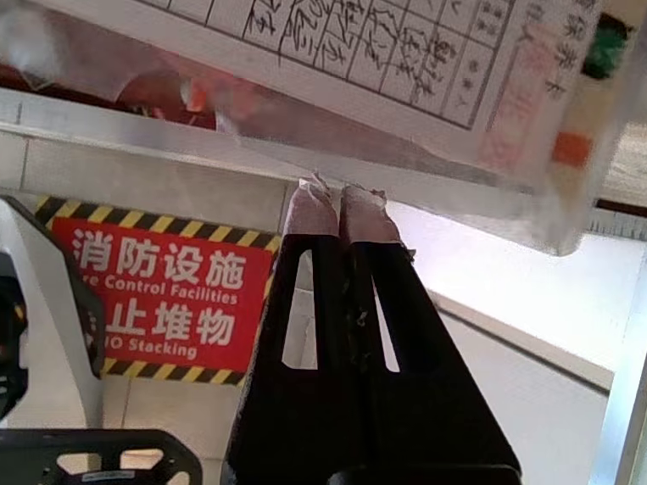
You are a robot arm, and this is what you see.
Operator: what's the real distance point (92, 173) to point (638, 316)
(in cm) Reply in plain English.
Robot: About 111.7 centimeters.
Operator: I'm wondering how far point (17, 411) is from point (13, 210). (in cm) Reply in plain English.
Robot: 43.2 centimeters or so.
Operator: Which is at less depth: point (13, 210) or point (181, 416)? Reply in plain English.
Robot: Point (13, 210) is in front.
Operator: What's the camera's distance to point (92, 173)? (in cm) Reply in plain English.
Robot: Close to 124.1 centimeters.
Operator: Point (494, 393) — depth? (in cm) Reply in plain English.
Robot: The camera is 79.0 centimeters from point (494, 393).
